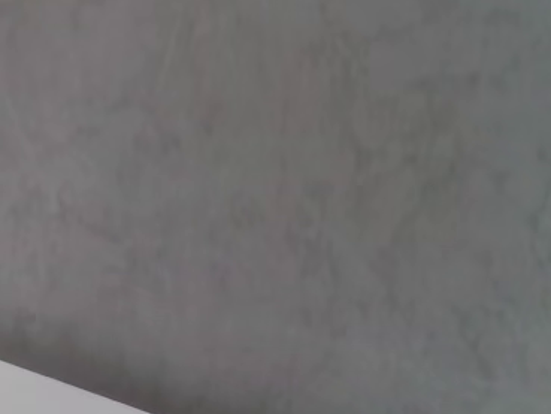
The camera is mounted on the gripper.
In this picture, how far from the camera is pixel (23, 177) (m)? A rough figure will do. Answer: 0.65
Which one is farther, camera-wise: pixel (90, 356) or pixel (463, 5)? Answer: pixel (90, 356)
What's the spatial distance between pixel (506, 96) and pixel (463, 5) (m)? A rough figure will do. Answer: 0.06
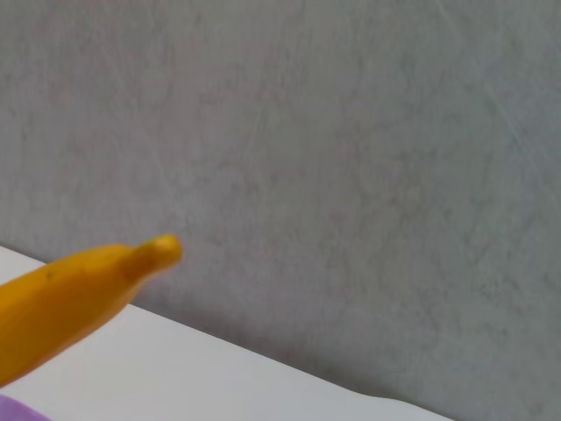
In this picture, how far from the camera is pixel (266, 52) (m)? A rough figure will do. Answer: 0.60
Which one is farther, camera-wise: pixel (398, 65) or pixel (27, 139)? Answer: pixel (27, 139)
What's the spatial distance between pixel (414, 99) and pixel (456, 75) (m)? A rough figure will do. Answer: 0.04
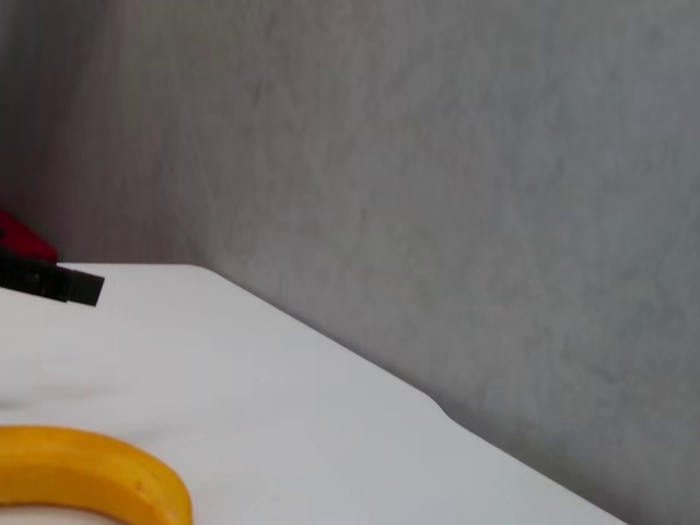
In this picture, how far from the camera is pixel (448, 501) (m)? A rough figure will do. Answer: 0.51
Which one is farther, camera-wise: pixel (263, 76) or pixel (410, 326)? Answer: pixel (263, 76)
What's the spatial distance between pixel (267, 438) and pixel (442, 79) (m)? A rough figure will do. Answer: 0.41
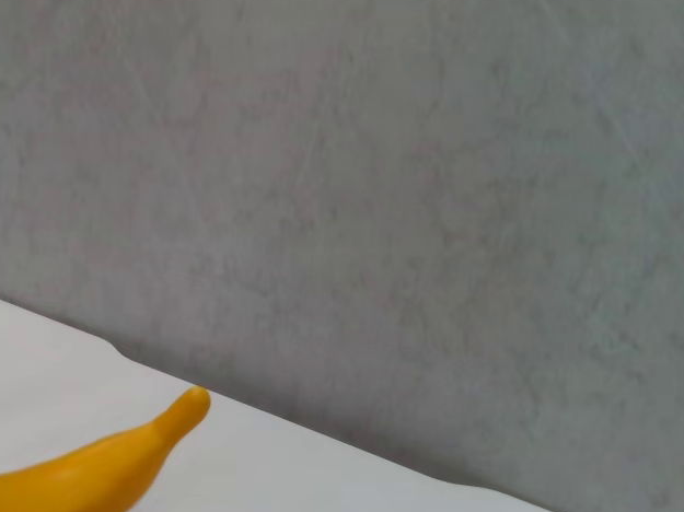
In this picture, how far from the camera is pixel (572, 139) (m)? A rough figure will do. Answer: 0.52
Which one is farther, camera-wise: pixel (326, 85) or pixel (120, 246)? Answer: pixel (120, 246)
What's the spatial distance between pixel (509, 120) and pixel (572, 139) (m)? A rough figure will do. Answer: 0.05
